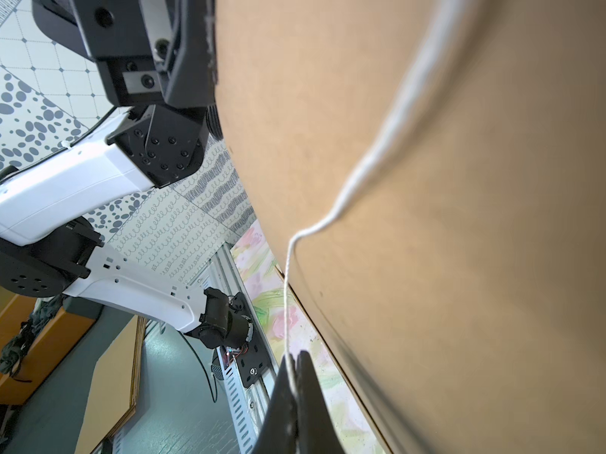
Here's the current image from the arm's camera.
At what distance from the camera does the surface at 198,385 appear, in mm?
571
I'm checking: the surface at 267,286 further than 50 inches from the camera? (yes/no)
No
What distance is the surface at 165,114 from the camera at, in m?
0.19
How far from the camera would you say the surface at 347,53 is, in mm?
34
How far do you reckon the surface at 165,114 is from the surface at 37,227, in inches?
8
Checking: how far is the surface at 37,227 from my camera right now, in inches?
10
